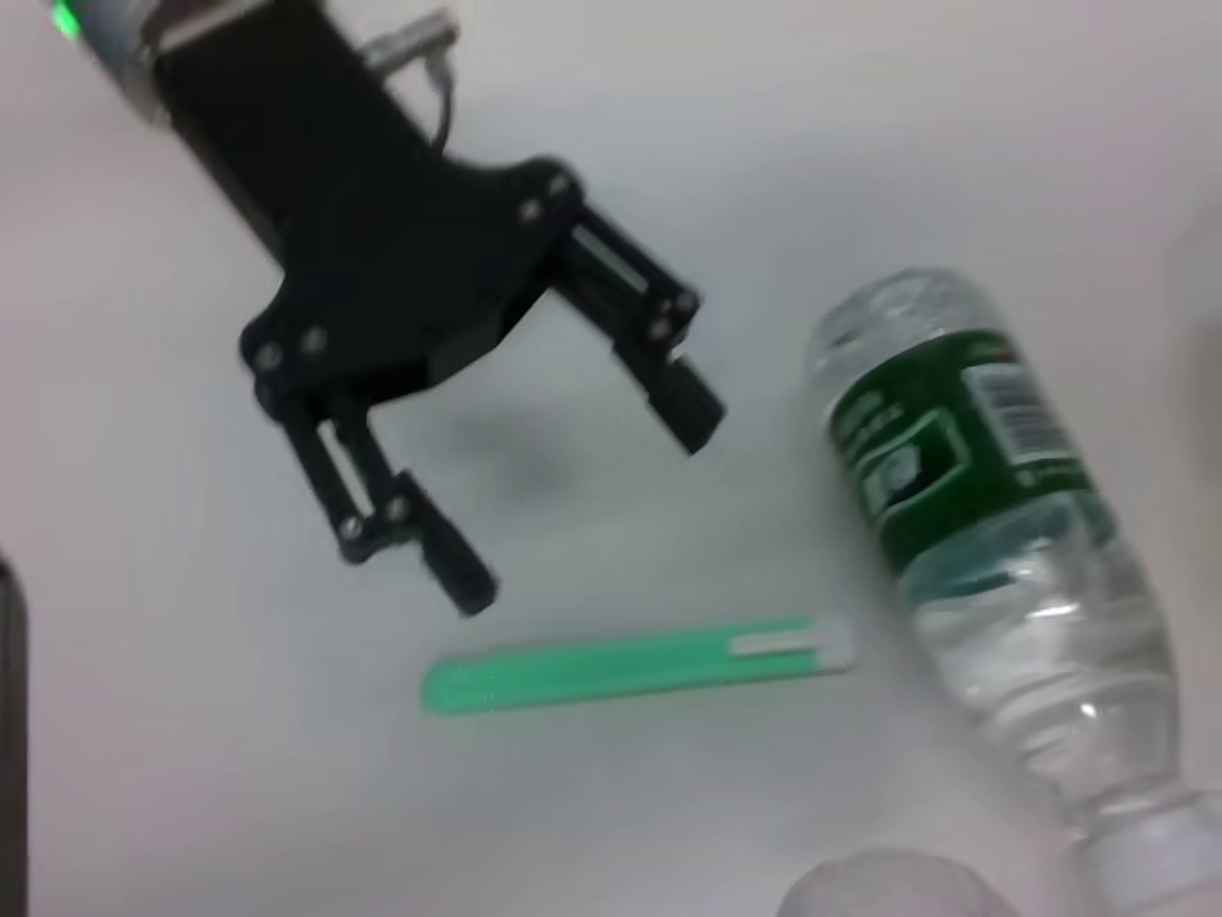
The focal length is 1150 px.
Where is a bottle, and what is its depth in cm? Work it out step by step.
Pixel: (995, 574)
Edges: (924, 648), (1126, 543)
Apparent span = √((1126 - 924)² + (648 - 543)²) = 228 px
Real span ≈ 5.7 cm
Distance = focal length · real span / apparent span = 1150 · 5.7 / 228 = 28.8 cm
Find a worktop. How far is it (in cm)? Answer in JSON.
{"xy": [191, 803], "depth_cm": 34.1}
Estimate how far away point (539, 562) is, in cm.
36.7
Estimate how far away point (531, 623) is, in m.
0.357
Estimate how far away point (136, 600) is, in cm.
37.3
